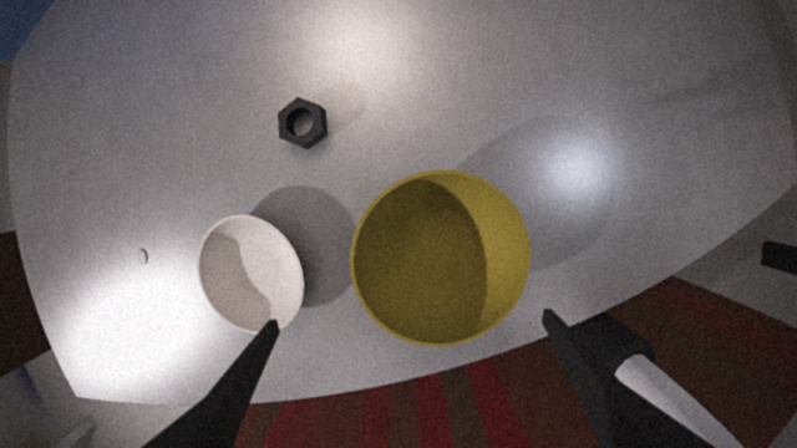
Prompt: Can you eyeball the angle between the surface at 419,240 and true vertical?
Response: ~90 deg

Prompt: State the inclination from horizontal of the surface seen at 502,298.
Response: ~77 deg

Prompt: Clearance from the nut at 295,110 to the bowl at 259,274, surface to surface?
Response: ~7 cm

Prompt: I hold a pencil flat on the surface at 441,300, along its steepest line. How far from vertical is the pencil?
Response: ~38 deg

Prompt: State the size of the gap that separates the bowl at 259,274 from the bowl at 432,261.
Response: ~5 cm

